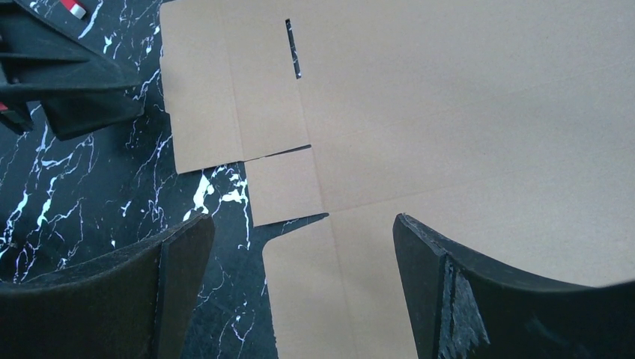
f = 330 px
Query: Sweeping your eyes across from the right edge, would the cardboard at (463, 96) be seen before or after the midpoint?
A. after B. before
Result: B
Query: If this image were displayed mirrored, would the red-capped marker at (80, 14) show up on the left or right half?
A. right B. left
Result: A
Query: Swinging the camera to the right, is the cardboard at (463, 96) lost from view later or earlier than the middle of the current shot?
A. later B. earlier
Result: A
